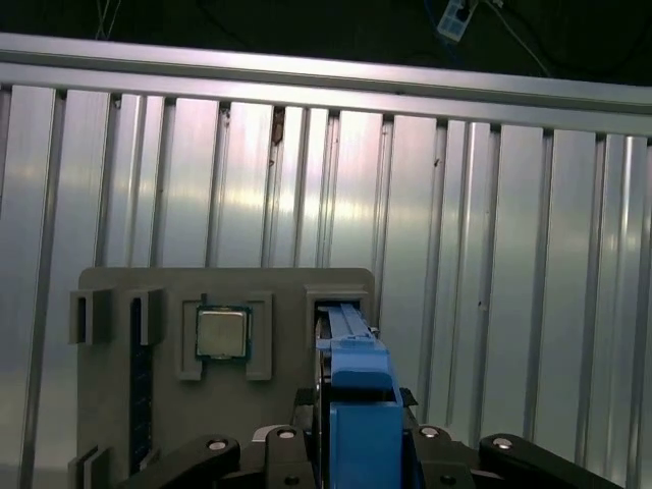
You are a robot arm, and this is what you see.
From this vantage point, how far off is the small silver chip? -> 0.269m
Ignore everything else; how wide is the small silver chip? -> 0.033m
